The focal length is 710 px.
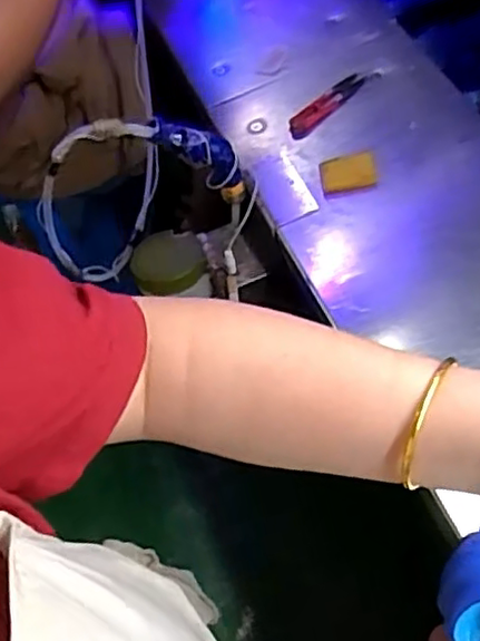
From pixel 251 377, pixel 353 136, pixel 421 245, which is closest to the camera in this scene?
pixel 251 377

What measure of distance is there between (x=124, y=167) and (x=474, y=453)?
0.86 meters

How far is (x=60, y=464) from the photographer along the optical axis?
0.994ft

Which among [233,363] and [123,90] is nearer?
[233,363]

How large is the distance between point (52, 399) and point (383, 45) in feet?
2.25

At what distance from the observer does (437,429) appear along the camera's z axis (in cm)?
29.2

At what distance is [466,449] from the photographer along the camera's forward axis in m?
0.29

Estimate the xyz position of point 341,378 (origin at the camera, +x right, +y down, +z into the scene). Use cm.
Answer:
(4.4, 2.6, 31.0)

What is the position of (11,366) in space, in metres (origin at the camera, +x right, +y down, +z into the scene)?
(-0.080, 0.016, 0.252)

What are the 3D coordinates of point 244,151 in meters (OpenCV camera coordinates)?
(0.005, -0.178, 0.783)

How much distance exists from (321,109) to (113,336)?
53.7cm

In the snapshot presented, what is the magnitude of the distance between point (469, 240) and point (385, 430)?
0.41 meters

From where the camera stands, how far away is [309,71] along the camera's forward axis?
84.0cm

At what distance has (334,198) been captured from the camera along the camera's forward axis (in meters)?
0.70

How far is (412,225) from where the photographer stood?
678mm

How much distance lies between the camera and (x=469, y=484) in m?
0.30

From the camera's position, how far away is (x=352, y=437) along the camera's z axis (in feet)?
1.02

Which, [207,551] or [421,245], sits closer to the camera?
[421,245]

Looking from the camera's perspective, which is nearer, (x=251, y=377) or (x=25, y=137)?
(x=251, y=377)

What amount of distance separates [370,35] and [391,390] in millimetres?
654

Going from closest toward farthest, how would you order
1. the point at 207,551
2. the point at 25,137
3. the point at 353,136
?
the point at 353,136 < the point at 25,137 < the point at 207,551

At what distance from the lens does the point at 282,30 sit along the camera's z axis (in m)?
0.88

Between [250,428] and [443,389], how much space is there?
0.09m
